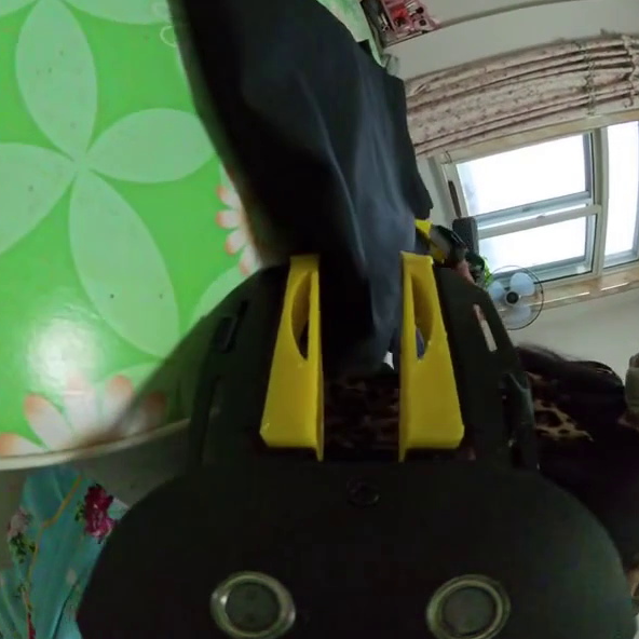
Operator: Am I right that the surface at (505, 89) is closer to the camera than the surface at (164, 161), or not? Write 1 for yes and 0 for no.
Robot: 0
Operator: Would you say the surface at (451, 99) sits under 580 millimetres away from the camera? Write 1 for yes and 0 for no.
Robot: 0
Operator: Taking depth into account, what's the distance between the surface at (451, 99) and the surface at (517, 248)?
Robot: Around 1724 millimetres, point to point.
Operator: Between the surface at (212, 124) and the surface at (164, 161), how far is it?
Robot: The distance is about 36 millimetres.
Operator: distance camera the surface at (576, 335)
Robot: I'd say 2254 millimetres.
